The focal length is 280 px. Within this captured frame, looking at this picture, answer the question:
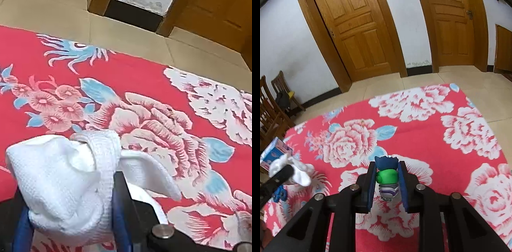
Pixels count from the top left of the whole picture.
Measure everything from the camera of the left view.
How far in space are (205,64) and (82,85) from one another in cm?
161.6

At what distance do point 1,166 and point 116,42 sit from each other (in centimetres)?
136.7

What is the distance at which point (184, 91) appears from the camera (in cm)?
31.5

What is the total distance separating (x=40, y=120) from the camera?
0.204 metres

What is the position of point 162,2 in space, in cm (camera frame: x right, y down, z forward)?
(24.0, -73.9, 158.0)

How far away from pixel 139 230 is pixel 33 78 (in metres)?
0.185

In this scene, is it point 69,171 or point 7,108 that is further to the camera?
point 7,108

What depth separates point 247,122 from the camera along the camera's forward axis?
33.5 centimetres

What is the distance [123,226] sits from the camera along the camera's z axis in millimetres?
84

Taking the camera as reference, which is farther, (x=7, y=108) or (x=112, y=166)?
(x=7, y=108)

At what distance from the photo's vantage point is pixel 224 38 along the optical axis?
2.072m

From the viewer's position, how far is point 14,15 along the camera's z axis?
125.9cm

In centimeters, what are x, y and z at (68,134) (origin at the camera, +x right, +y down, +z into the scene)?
(-4.2, 0.7, 20.7)

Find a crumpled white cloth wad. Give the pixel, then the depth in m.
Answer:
(69, 193), 0.092 m

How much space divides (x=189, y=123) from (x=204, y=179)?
0.064 metres

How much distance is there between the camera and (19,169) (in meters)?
0.091

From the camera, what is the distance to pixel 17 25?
1.215 metres

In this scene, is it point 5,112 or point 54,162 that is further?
point 5,112
